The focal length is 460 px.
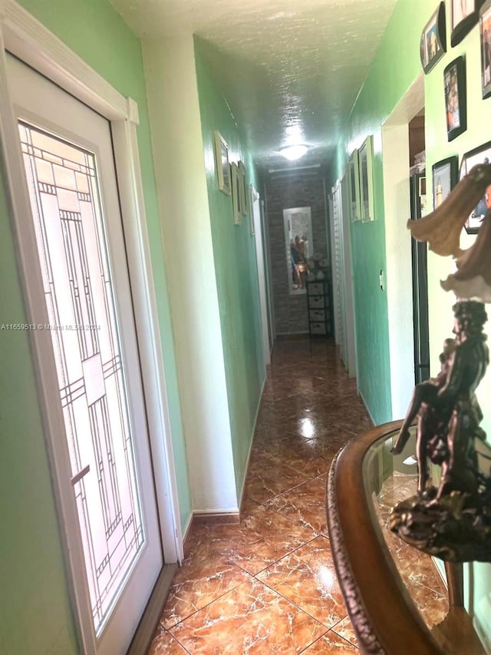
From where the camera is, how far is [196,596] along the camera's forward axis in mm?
1962

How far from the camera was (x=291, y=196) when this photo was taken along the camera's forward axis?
23.3ft

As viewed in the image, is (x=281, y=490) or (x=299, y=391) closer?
(x=281, y=490)

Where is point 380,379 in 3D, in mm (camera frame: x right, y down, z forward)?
(907, 351, 3111)

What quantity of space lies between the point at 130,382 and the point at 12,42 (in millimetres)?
1210

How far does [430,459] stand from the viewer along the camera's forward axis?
0.83m

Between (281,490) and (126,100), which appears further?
(281,490)

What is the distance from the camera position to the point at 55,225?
1.44 meters

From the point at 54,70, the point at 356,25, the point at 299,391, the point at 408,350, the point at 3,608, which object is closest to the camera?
the point at 3,608

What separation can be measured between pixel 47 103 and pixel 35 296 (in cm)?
64

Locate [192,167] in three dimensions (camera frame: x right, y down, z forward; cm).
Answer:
(-25, -75, 216)

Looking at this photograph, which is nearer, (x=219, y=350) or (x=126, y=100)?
(x=126, y=100)

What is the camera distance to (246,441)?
10.1ft

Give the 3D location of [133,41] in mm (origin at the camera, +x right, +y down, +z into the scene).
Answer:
(-487, -1237, 2002)

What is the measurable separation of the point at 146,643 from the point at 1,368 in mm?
1286

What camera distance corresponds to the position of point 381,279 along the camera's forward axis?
274cm

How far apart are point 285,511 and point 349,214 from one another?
265 cm

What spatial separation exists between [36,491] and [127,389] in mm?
775

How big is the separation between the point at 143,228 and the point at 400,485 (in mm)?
1396

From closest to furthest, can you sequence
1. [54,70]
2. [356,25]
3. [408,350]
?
1. [54,70]
2. [356,25]
3. [408,350]

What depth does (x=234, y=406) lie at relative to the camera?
2609 millimetres

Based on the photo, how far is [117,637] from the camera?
5.31 ft

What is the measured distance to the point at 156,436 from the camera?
205cm
